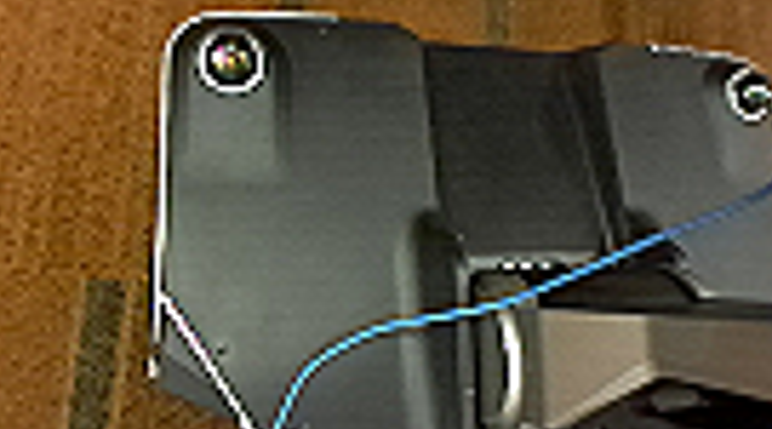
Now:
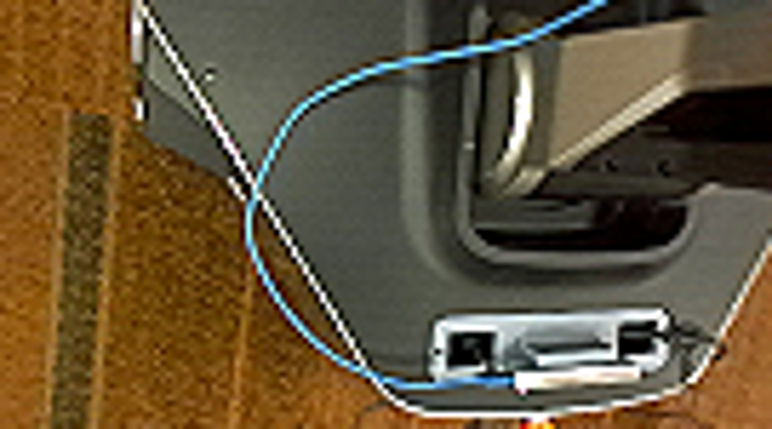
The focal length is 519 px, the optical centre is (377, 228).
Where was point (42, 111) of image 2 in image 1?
[60, 280]
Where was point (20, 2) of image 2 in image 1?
[48, 186]
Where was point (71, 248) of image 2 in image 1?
[77, 415]
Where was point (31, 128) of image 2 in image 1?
[48, 297]
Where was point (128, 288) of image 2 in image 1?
out of view
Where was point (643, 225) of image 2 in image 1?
hidden
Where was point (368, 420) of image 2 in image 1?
out of view
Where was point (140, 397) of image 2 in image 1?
out of view
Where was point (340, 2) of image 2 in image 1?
[331, 159]
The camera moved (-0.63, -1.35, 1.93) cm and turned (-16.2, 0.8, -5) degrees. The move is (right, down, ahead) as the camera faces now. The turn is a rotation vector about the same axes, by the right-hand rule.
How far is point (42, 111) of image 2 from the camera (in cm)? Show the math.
Match in image 1: (60, 280)
Lens distortion: small
Without the rotation = (60, 280) rotated by (16.2, -0.8, 5) degrees = (47, 103)
Disparity in y = 103 − 111 = -8 px, too small to triangulate
Depth by eye ≈ 60.8 cm
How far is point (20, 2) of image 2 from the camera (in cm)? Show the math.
Match in image 1: (48, 186)
Lens distortion: small
Without the rotation = (48, 186) rotated by (16.2, -0.8, 5) degrees = (24, -3)
Disparity in y = -3 − 2 = -5 px, too small to triangulate
Depth by eye ≈ 58.4 cm
